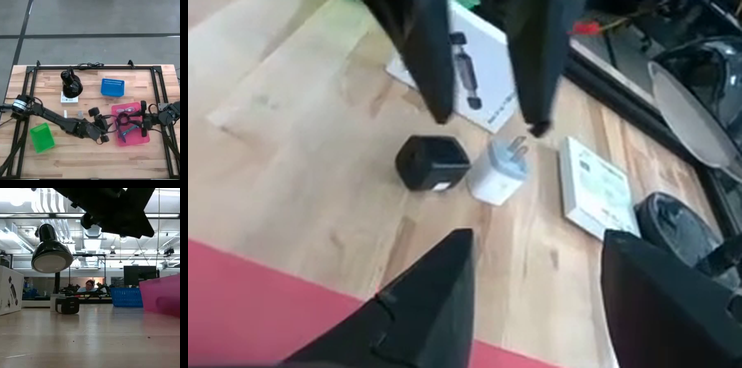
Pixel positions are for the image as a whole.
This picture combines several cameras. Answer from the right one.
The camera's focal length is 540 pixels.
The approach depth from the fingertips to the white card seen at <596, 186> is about 37.6 cm.
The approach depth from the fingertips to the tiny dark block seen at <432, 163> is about 24.4 cm.
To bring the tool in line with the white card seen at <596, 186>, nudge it right.
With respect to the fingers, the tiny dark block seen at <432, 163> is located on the left.
